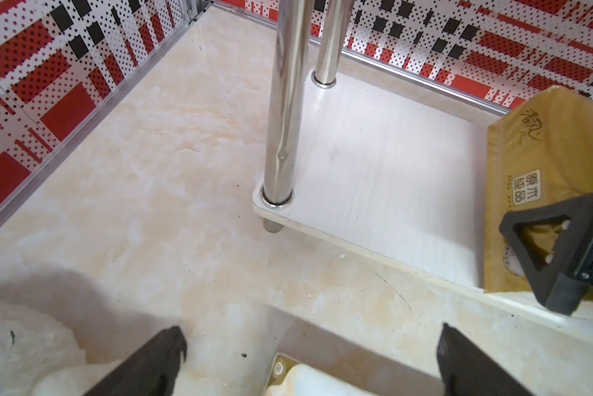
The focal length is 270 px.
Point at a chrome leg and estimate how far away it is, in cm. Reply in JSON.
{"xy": [290, 8], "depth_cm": 10.4}
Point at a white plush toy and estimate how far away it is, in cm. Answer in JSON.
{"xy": [5, 371], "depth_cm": 16.0}
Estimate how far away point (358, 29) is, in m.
0.488
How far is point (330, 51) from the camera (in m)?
0.287
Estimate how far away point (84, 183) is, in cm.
28.8
